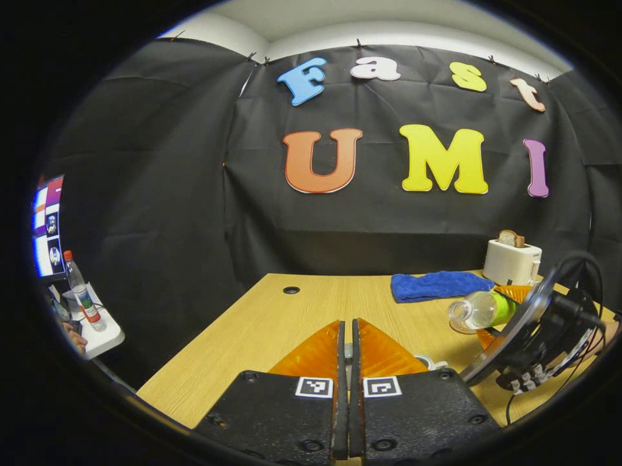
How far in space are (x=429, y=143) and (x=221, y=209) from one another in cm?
84.8

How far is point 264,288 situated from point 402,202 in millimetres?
557

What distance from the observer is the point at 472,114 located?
1.703 feet

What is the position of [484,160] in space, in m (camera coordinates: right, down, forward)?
(0.633, -0.325, 0.529)

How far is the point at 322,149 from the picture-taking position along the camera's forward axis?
0.735 m

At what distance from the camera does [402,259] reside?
65.5cm

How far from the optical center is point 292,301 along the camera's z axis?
524 mm

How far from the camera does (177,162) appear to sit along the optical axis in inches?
23.49

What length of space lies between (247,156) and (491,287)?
105.2 cm

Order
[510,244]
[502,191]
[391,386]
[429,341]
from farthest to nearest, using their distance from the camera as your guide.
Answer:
[502,191] > [510,244] > [429,341] > [391,386]

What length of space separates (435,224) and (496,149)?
0.468 meters

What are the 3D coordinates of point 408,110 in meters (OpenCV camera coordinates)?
(0.356, -0.559, 0.614)

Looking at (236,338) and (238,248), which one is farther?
(238,248)

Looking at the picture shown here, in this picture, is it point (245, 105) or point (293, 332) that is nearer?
point (293, 332)

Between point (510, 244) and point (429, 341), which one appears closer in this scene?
point (429, 341)

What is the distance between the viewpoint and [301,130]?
765mm

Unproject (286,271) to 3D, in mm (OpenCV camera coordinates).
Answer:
(-97, 169, 790)

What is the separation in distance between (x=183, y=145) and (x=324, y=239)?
2.237 ft

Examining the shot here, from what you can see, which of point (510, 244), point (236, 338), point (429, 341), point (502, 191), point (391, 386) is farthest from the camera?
point (502, 191)

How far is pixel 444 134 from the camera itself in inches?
22.60

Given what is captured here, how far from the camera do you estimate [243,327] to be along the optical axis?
395mm

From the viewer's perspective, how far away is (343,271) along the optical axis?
0.721 metres

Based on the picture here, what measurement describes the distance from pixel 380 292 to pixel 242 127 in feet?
3.046
